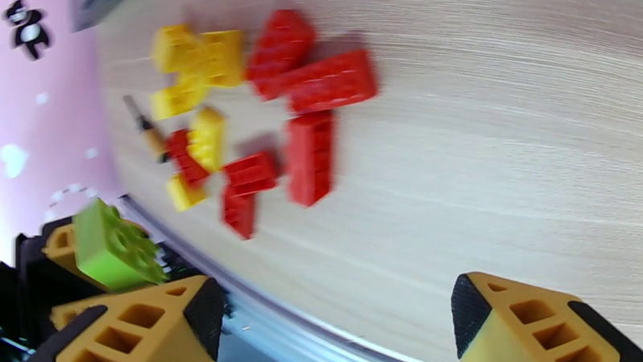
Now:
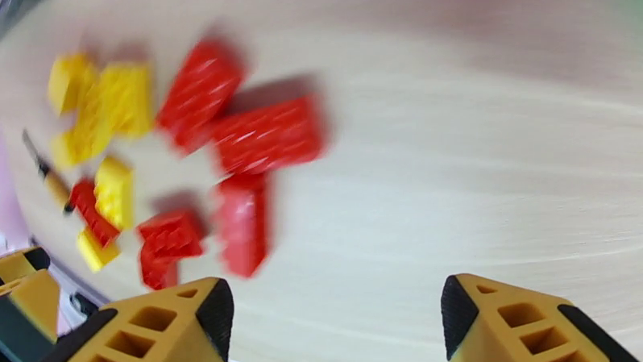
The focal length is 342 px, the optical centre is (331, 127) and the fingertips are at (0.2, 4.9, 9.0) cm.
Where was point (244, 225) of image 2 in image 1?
[306, 159]
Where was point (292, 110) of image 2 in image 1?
[347, 59]
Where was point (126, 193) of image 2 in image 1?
[218, 139]
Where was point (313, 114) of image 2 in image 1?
[365, 64]
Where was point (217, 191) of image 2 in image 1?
[288, 130]
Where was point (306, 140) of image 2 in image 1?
[360, 84]
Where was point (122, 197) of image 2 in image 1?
[213, 143]
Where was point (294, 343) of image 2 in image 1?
[345, 283]
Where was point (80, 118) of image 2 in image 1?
[180, 76]
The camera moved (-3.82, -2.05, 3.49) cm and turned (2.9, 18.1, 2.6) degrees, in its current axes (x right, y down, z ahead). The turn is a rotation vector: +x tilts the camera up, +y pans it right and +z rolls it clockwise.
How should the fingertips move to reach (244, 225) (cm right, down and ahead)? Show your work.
Match in image 1: (306, 159)
Lens distortion: too large to triangulate
Depth by eye ~ 17.7 cm
Right of the camera ~ -4.8 cm
Down from the camera ~ 5.4 cm
From the fingertips = (right, down, depth) - fingertips = (-4.8, 5.4, 17.7) - (0.2, 4.9, 9.0) = (-5.0, 0.5, 8.7) cm
Would the fingertips close on that exact spot? no
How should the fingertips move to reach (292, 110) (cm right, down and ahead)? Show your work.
Match in image 1: (347, 59)
Lens distortion: small
With the camera's turn undone = (347, 59) rotated by (-2.9, -18.1, -2.6) degrees = (234, 77)
Disparity in x = 234 - 292 = -58 px
Pixels from centre = 234 - 331 = -97 px
Depth = (focal length * move right - pixels from centre * move ahead) / disparity = (342 * (-3.82) - (-97) * 3.49) / (-58) = (-1306.44 - (-338.53)) / (-58) = -967.91 / (-58) = 16.7 cm
Right of the camera = (x - centre x) * depth / focal length = (292 - 331) * 16.7 / 342 = -1.9 cm
Down from the camera = (y - centre y) * depth / focal length = (110 - 127) * 16.7 / 342 = -0.8 cm
From the fingertips = (right, down, depth) - fingertips = (-1.9, -0.8, 16.7) - (0.2, 4.9, 9.0) = (-2.1, -5.7, 7.7) cm
Would the fingertips close on that exact spot? no
